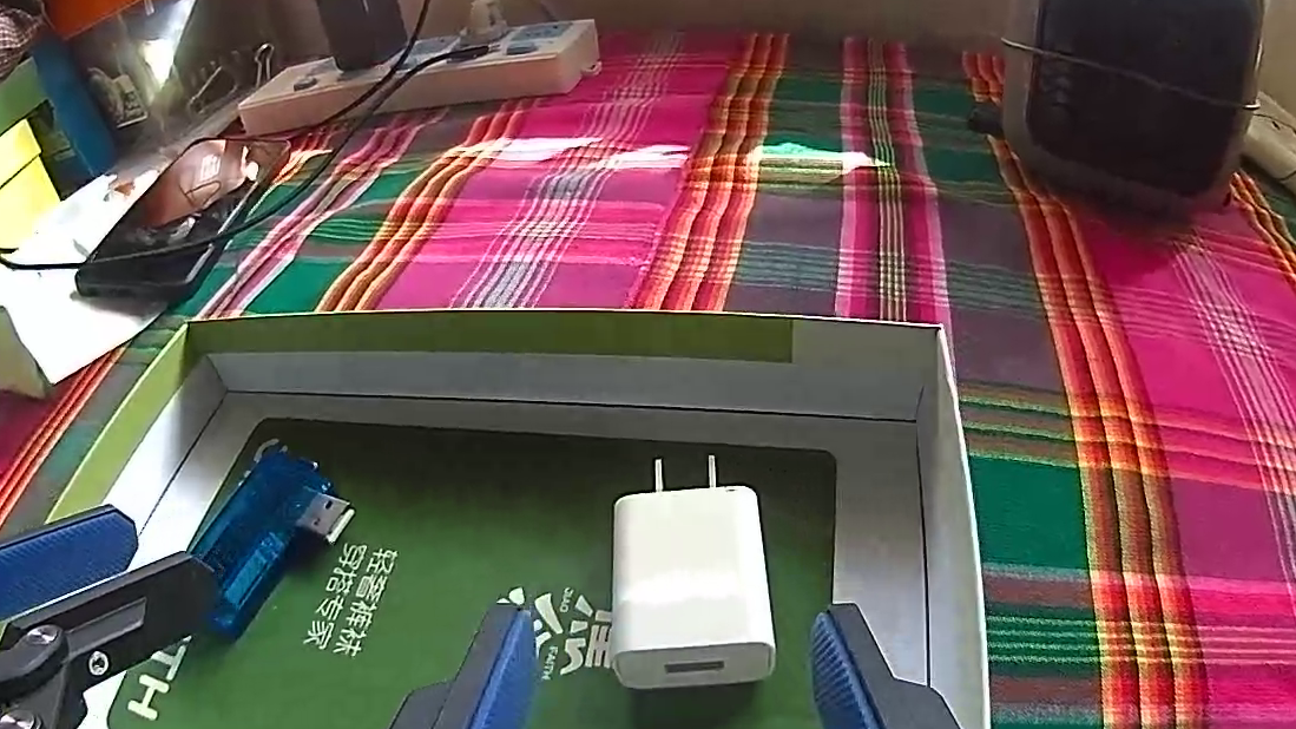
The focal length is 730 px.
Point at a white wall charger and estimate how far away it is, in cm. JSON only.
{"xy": [693, 621], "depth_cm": 14.0}
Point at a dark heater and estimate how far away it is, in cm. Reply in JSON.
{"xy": [1132, 46], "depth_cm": 21.7}
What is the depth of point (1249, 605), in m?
0.144
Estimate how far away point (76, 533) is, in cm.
13.6
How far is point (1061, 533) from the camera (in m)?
0.168
